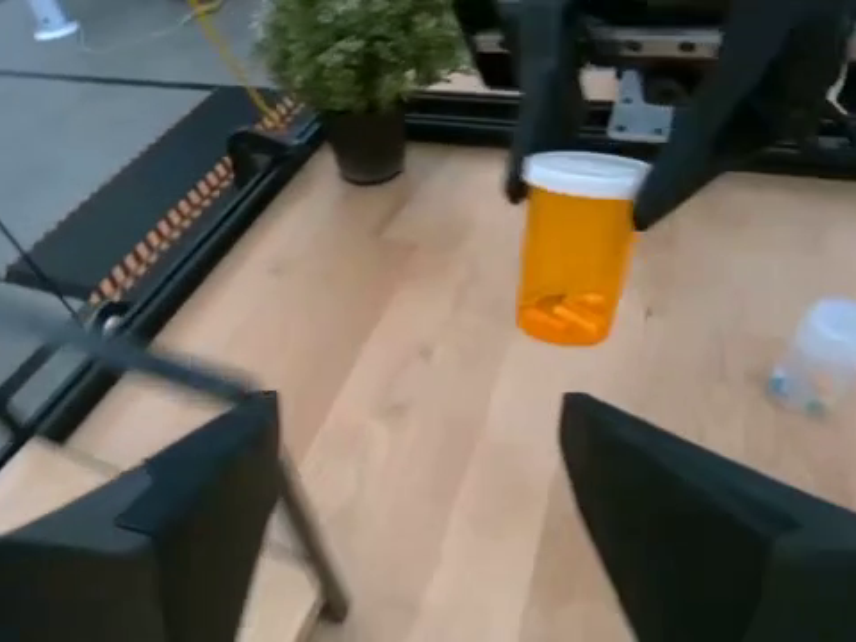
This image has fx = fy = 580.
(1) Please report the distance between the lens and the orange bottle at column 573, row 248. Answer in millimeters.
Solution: It's roughly 206 mm from the lens.
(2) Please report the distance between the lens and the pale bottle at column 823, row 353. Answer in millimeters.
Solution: It's roughly 295 mm from the lens.
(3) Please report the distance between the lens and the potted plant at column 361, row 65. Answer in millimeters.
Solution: It's roughly 420 mm from the lens.
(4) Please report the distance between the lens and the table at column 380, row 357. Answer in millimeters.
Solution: It's roughly 396 mm from the lens.
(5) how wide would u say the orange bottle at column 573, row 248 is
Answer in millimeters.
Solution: My estimate is 38 mm.
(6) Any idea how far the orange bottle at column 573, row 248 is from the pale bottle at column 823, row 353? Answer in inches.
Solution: Looks like 7.4 in.
